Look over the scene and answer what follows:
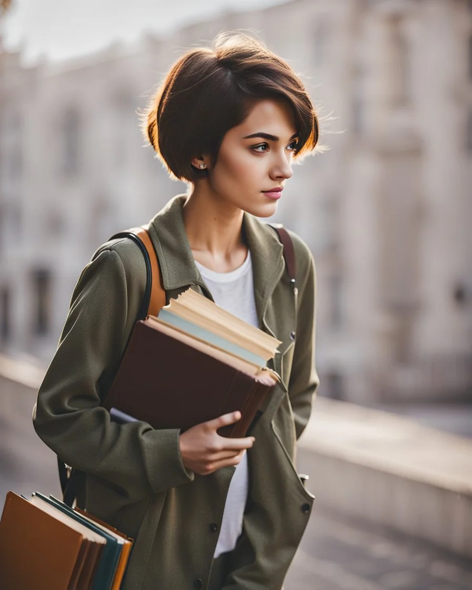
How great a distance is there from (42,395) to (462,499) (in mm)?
2843

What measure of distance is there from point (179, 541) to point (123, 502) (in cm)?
19

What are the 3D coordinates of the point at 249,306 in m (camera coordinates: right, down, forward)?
(0.03, 0.03, 1.96)

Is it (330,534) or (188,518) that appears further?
(330,534)

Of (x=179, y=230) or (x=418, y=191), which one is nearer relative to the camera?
(x=179, y=230)

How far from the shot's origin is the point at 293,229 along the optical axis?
91.8ft

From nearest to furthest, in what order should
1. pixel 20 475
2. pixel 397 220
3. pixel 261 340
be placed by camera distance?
pixel 261 340 < pixel 20 475 < pixel 397 220

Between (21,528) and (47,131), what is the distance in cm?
2970

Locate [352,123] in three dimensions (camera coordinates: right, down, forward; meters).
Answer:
(4.19, -6.16, 28.23)

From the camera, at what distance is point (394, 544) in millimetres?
4340

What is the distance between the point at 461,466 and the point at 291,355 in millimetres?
3170

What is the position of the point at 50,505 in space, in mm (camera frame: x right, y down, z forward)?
(-389, 443, 1650)

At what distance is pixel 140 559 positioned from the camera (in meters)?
1.76

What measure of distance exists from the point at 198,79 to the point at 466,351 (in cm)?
2820

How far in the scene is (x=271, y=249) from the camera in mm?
2041

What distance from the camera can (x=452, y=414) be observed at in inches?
1135

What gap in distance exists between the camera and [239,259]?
6.61 ft

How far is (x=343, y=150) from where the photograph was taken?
2802cm

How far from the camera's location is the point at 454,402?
1169 inches

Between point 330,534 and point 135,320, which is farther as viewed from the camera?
point 330,534

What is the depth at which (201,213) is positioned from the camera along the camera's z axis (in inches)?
77.2

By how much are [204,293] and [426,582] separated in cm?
280

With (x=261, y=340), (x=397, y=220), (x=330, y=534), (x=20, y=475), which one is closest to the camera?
(x=261, y=340)
